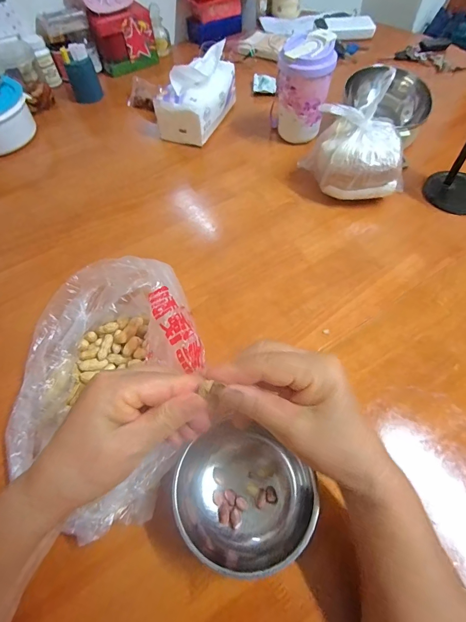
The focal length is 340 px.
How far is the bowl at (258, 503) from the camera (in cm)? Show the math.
Edges: (252, 423), (251, 579)
Physical size ~ 13.6 cm
Size in the image = sqrt((252 - 251)**2 + (579 - 423)**2) = 156 px
Depth = focal length * physical size / size in the image = 340 * 13.6 / 156 = 29.6 cm
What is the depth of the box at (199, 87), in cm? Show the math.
Edges: (225, 39), (158, 131)
Physical size ~ 20.6 cm
Size in the image = sqrt((225 - 158)**2 + (131 - 39)**2) = 114 px
Depth = focal length * physical size / size in the image = 340 * 20.6 / 114 = 61.4 cm
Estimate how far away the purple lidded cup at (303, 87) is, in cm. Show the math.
Edges: (308, 31), (304, 143)
Physical size ~ 18.8 cm
Size in the image = sqrt((308 - 304)**2 + (143 - 31)**2) = 112 px
Depth = focal length * physical size / size in the image = 340 * 18.8 / 112 = 57.1 cm
